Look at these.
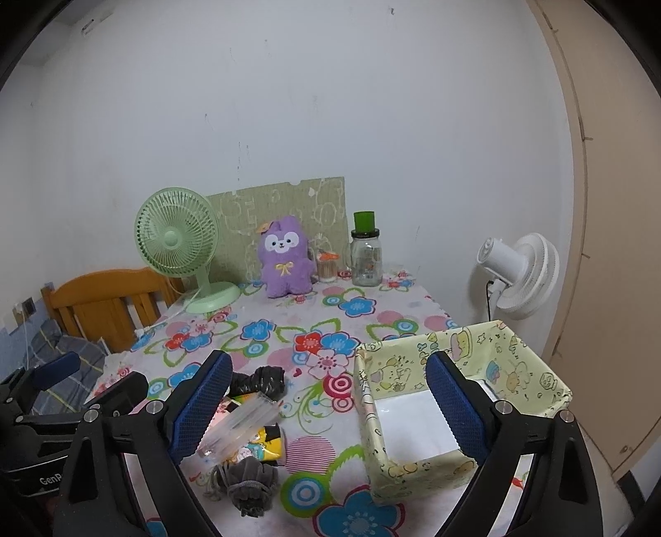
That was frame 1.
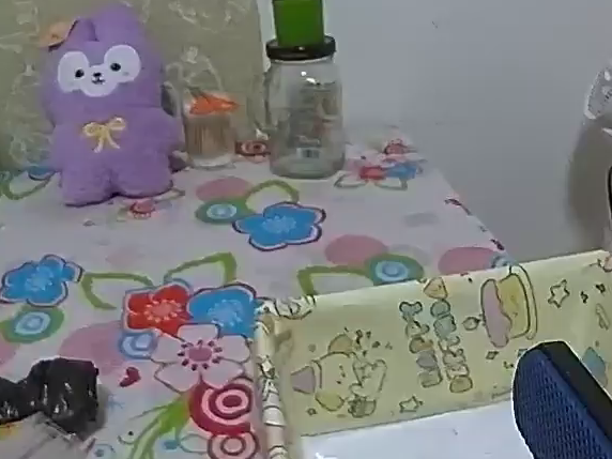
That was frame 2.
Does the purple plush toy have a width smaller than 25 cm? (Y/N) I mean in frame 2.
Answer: Y
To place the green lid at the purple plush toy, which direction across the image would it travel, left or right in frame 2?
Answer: left
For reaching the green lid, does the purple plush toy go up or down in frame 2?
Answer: up
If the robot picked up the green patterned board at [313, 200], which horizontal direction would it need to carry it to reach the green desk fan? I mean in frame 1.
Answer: left
